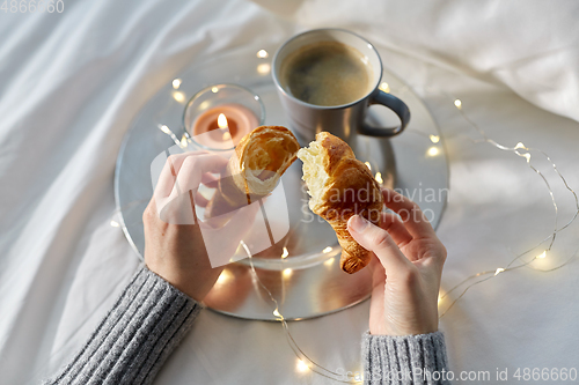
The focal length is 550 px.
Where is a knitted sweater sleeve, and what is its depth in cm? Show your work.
Position in the image: (405, 360)
Edge pixels: (363, 358), (447, 361)
Apparent span = √((447 − 363)² + (361 − 358)²) = 84 px
Real span ≈ 6.3 cm
Distance from the camera = focal length × real span ÷ apparent span = 550 × 6.3 ÷ 84 = 41.2 cm
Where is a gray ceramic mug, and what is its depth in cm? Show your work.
Position in the image: (344, 112)
Edge pixels: (277, 51), (396, 134)
Apparent span = √((396 − 277)² + (134 − 51)²) = 145 px
Real span ≈ 12.4 cm
Distance from the camera = focal length × real span ÷ apparent span = 550 × 12.4 ÷ 145 = 47.0 cm
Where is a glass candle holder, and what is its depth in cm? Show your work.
Position in the image: (222, 116)
Edge pixels: (184, 130), (261, 102)
Apparent span = √((261 − 184)² + (130 − 102)²) = 82 px
Real span ≈ 8.0 cm
Distance from the camera = focal length × real span ÷ apparent span = 550 × 8.0 ÷ 82 = 53.7 cm
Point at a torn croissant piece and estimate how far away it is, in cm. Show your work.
Position in the image: (341, 193)
Edge pixels: (321, 132), (364, 266)
Apparent span = √((364 − 321)² + (266 − 132)²) = 141 px
Real span ≈ 10.3 cm
Distance from the camera = focal length × real span ÷ apparent span = 550 × 10.3 ÷ 141 = 40.2 cm
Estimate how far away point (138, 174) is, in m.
0.519
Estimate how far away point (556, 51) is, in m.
0.490
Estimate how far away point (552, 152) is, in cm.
51.7
